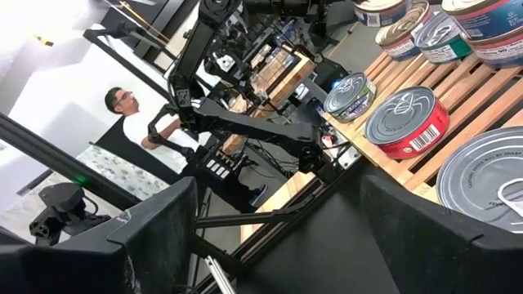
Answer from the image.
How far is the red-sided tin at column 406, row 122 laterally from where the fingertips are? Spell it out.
six inches to the right
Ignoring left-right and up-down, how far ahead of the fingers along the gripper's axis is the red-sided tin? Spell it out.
seven inches
